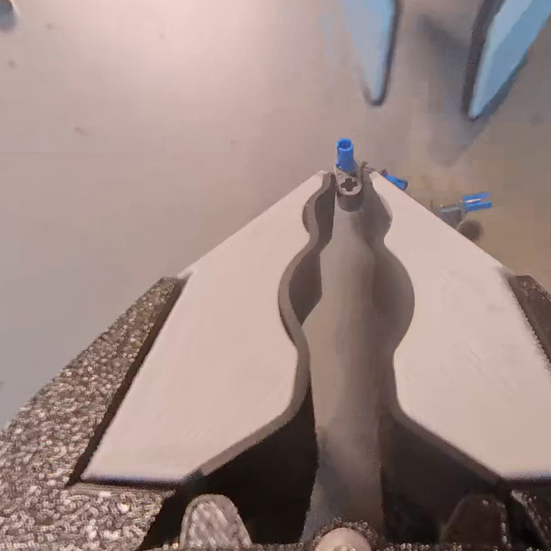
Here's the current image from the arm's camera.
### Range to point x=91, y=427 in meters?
It's about 0.076 m away.

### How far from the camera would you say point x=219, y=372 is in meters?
I'd say 0.081 m.

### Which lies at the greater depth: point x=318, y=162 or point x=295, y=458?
Farther: point x=318, y=162

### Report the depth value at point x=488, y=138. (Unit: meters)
Point x=488, y=138 sits about 0.160 m away.

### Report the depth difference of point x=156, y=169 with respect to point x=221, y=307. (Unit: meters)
Something like 0.088 m.

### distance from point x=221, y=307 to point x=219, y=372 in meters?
It's about 0.015 m.

